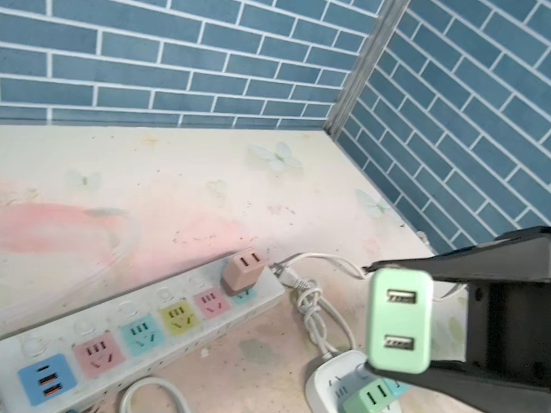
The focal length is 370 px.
- Is the breadth of the green plug @ 402,290 smaller than 50 millimetres? Yes or no?
= yes
- How far is the white power block @ 342,375 away from the long power strip @ 58,366 in millimeters?
= 289
